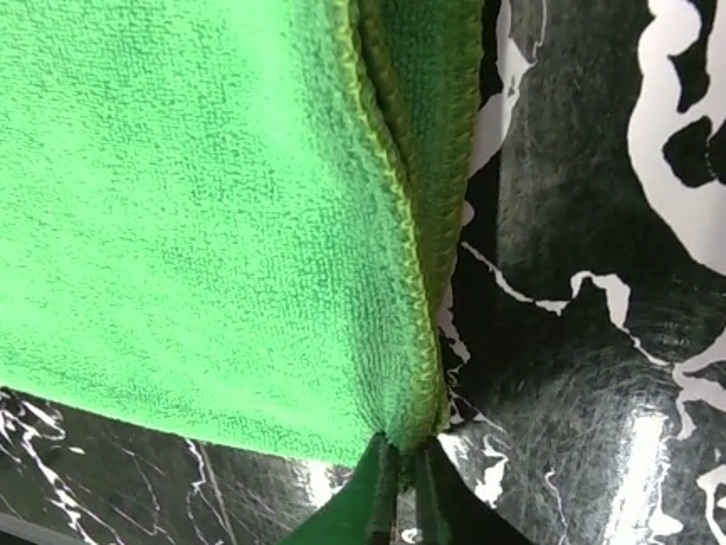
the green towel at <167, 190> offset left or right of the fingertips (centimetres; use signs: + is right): -4.7
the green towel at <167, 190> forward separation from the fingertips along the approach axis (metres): 0.028
